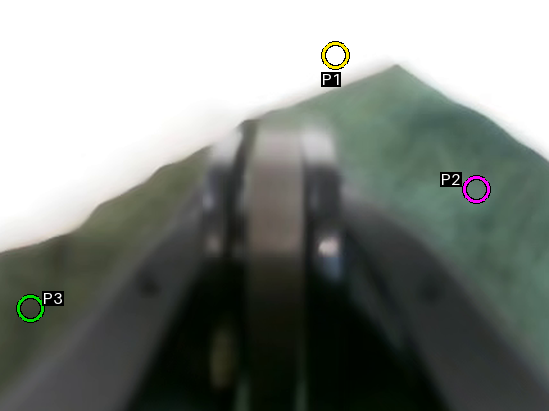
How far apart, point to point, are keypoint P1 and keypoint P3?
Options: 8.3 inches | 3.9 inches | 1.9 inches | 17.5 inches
3.9 inches
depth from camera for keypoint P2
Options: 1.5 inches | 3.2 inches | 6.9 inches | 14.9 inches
6.9 inches
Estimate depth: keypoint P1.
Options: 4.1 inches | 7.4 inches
7.4 inches
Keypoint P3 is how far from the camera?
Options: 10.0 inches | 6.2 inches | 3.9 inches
6.2 inches
